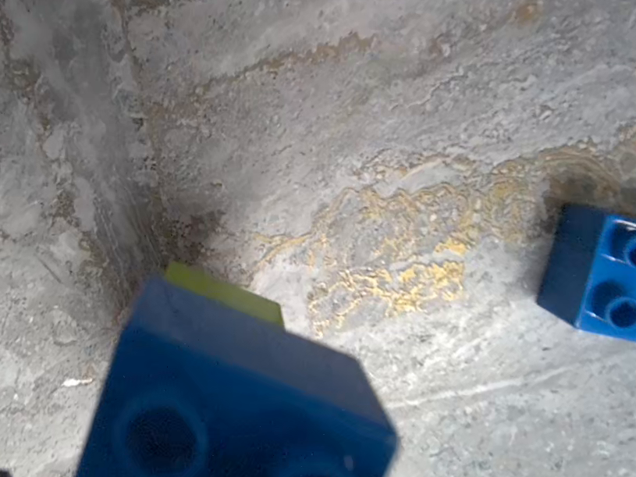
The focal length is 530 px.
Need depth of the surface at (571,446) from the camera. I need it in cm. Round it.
21cm
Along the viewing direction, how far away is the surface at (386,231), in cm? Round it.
19cm
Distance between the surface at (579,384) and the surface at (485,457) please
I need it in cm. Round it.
4cm
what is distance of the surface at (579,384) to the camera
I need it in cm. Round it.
21cm
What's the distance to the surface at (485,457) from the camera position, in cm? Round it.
21cm
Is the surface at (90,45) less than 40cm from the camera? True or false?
true
